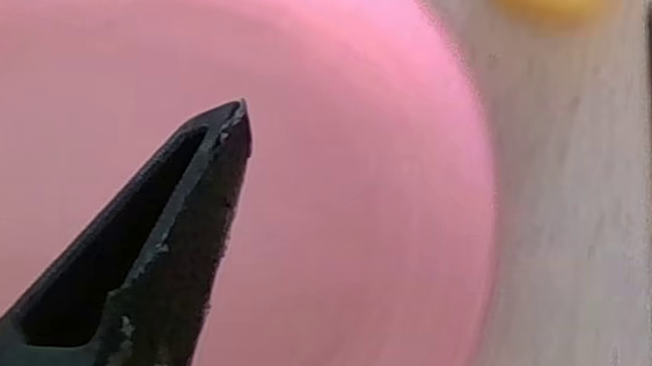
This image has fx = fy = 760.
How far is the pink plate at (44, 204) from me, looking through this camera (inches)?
The depth is 8.4 inches.
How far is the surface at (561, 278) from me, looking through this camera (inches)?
The depth is 7.6 inches.
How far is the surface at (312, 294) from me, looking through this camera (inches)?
The depth is 7.6 inches.
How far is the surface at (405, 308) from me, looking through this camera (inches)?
The depth is 7.2 inches.
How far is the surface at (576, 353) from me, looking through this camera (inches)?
The depth is 7.3 inches.
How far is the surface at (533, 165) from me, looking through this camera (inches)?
The depth is 8.3 inches.
